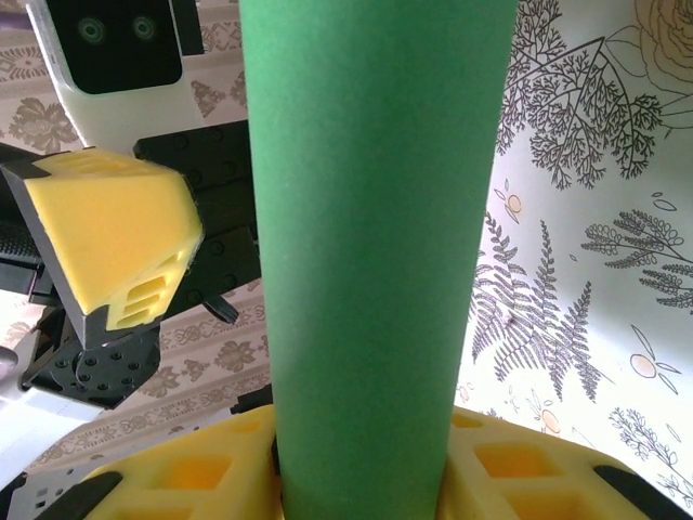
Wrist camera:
Input: Which object has the greater depth, the spot at pixel (436, 82) or the spot at pixel (106, 190)?
Output: The spot at pixel (106, 190).
Input: How much farther from the viewer is the spot at pixel (73, 358) than the spot at pixel (15, 269)?
Output: 3.7 centimeters.
Input: distance camera the spot at pixel (512, 114)
Output: 16.0 centimeters.
Input: Guess how far the spot at pixel (539, 130) is from the lens.
Output: 14.9 centimeters.
Input: distance from camera to the spot at pixel (154, 95)?
Output: 16.8 centimeters.
Input: how far away is the spot at pixel (15, 269) from the spot at pixel (436, 82)
Output: 23.5 centimeters.
Input: The spot at pixel (512, 114) is how far from the spot at pixel (539, 130)?
Output: 1.5 centimeters.
